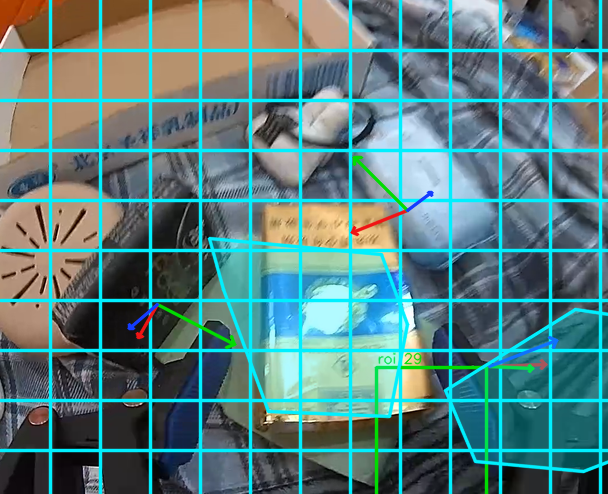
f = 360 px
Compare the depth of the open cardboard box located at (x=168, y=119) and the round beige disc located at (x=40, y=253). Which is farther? The open cardboard box
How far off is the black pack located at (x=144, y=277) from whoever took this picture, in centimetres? Roughly 10.5 cm
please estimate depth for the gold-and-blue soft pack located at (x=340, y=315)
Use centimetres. Roughly 11.5 cm
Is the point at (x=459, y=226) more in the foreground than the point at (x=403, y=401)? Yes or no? No
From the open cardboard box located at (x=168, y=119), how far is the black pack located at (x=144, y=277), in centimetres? Roughly 9.0 cm
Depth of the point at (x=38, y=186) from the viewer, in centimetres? Roughly 14.4 cm
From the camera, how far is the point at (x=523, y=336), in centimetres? Roughly 13.3 cm
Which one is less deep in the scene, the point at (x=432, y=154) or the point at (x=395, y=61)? The point at (x=432, y=154)
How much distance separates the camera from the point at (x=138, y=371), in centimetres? Roughly 12.0 cm
